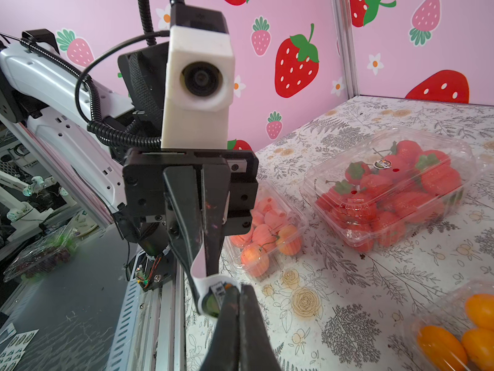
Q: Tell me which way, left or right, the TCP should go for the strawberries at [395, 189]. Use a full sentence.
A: Relative to the gripper, the strawberries at [395, 189] are on the right.
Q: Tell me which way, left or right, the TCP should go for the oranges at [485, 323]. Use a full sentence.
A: Relative to the gripper, the oranges at [485, 323] are on the right.
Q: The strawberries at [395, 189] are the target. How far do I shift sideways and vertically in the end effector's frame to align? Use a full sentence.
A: To center the strawberries at [395, 189] on the tool axis, the gripper moves 0.215 m right and 0.049 m down.
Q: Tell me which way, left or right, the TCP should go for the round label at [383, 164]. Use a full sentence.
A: Relative to the gripper, the round label at [383, 164] is on the right.
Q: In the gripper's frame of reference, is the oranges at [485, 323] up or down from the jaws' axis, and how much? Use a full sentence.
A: The TCP, moving up or down in the tool frame to center on the oranges at [485, 323], needs to go 0.102 m down.
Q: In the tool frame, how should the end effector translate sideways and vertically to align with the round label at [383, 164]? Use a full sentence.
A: To line the gripper up with the round label at [383, 164] in its own frame, it should move 0.209 m right and 0.027 m down.
